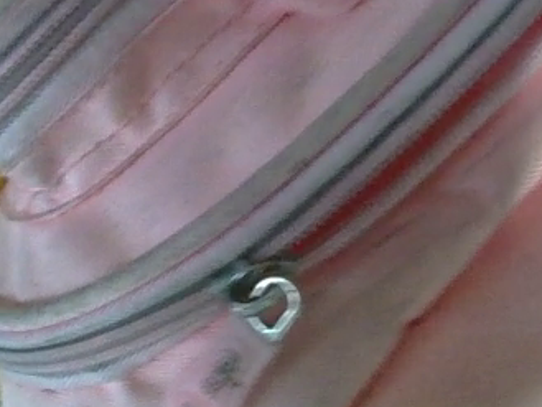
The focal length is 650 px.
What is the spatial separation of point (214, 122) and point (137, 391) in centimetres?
5.3

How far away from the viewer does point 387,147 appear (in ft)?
0.348

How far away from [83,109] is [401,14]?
0.189 feet

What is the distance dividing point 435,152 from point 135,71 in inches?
2.14

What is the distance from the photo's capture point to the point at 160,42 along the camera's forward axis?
0.382 ft

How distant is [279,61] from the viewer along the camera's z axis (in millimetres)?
113

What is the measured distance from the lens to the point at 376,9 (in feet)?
0.357

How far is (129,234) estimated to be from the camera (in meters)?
0.119

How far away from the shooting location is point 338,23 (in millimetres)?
111

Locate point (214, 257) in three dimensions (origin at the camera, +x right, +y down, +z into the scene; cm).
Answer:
(-1.0, 0.9, 11.0)

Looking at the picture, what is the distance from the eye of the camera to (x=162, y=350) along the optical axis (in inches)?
4.66

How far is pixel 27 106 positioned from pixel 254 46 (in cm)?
4.2

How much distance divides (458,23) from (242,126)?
3.8cm

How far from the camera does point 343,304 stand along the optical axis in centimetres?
11.4

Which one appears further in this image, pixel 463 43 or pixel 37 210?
pixel 37 210

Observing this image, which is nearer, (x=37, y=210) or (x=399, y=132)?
(x=399, y=132)

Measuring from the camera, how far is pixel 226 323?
0.114 metres

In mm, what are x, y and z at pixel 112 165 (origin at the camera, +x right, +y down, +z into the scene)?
(-30, -7, 122)

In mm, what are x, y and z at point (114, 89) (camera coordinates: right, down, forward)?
(-29, -21, 118)
